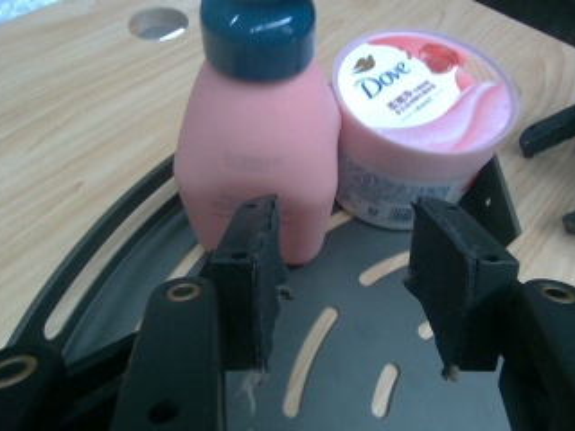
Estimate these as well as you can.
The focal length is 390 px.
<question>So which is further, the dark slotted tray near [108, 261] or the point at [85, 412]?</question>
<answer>the dark slotted tray near [108, 261]</answer>
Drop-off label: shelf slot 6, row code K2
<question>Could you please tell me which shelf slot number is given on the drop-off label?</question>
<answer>The label gives shelf slot 6.</answer>
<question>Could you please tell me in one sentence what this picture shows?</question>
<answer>The picture shows a gripper's black jaws in front of a pink bottle with a dark blue-green cap and a pink Dove tub, on a dark slotted surface over a wooden table.</answer>
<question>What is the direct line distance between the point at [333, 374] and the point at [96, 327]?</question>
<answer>11.8 cm</answer>
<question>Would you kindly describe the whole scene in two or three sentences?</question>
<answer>A pink bottle with a dark teal cap stands beside a pink Dove tub on a dark, slotted tray-like surface. Two black gripper jaws reach in from the bottom of the view. Light wood-grain tabletop is visible around and through the slots, with a round hole near the top left.</answer>
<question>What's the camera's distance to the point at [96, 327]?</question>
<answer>19.6 cm</answer>
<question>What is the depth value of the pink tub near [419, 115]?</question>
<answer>18.3 cm</answer>
